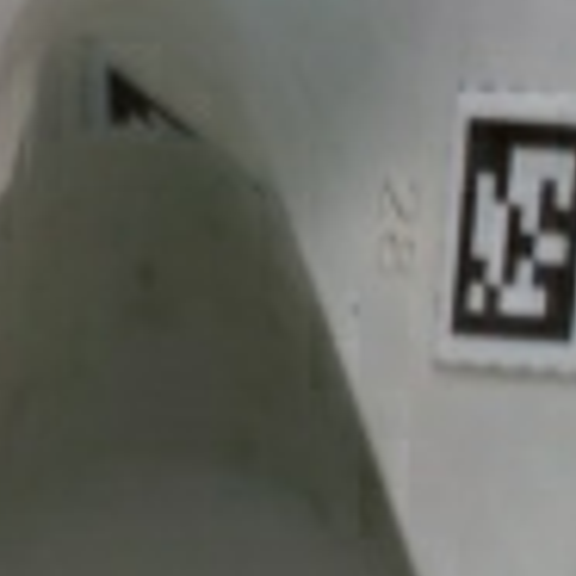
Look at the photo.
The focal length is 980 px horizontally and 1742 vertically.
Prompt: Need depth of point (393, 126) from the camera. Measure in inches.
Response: 6.0 in.

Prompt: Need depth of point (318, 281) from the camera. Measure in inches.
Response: 6.1 in.

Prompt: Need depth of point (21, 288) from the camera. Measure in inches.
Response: 2.7 in.

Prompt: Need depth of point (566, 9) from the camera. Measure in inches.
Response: 6.1 in.

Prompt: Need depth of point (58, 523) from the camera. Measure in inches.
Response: 2.1 in.

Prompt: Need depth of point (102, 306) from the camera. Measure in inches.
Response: 2.6 in.

